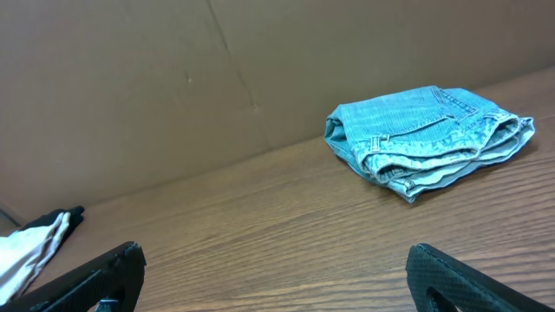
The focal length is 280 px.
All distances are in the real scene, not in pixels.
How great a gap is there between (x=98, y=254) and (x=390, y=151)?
0.55 metres

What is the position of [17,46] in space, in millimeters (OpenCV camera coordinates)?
(-505, -213, 548)

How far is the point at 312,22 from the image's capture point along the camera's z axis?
508 millimetres

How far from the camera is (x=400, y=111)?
47.2cm

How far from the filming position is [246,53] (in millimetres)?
541

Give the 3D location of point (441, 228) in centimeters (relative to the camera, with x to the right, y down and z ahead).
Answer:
(18.1, 8.0, 30.3)

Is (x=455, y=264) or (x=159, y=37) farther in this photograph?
(x=159, y=37)

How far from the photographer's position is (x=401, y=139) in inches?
16.11

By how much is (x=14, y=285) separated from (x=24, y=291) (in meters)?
0.02

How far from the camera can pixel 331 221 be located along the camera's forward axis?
376 mm

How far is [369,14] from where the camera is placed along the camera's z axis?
499 mm

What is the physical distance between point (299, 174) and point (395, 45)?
0.30 m

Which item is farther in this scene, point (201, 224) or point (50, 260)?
point (50, 260)

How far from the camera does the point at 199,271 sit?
0.39 m

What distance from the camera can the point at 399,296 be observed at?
0.840 ft

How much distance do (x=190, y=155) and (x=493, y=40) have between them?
26.17 inches

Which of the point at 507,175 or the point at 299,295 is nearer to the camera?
the point at 299,295

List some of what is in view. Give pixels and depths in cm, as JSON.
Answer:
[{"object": "brown cardboard wall", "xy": [173, 78], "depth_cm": 57.3}]
